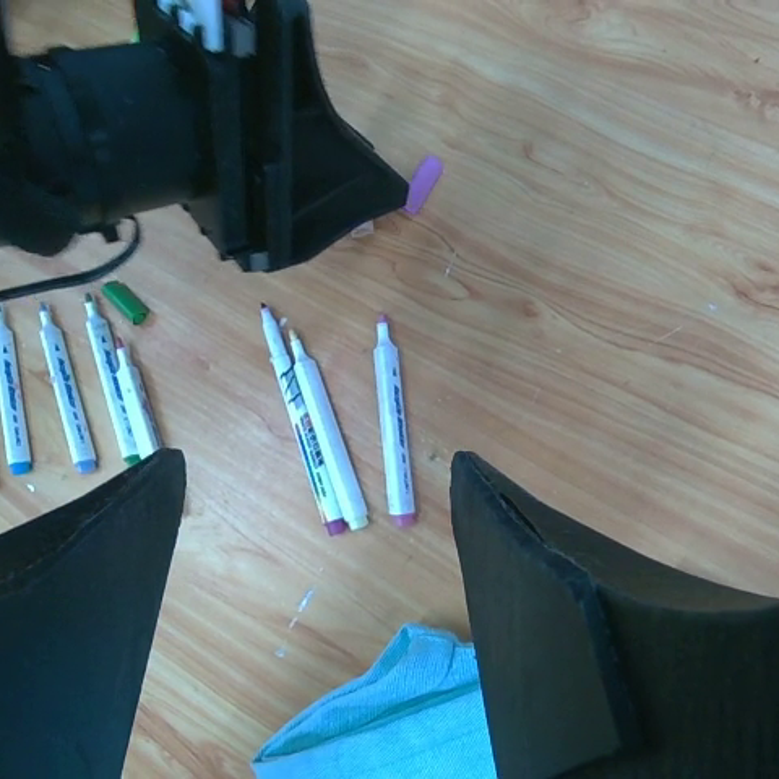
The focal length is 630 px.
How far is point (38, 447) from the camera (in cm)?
39.6
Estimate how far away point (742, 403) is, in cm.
29.0
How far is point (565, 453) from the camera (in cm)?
30.9
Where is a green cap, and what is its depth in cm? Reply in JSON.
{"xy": [125, 304], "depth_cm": 37.6}
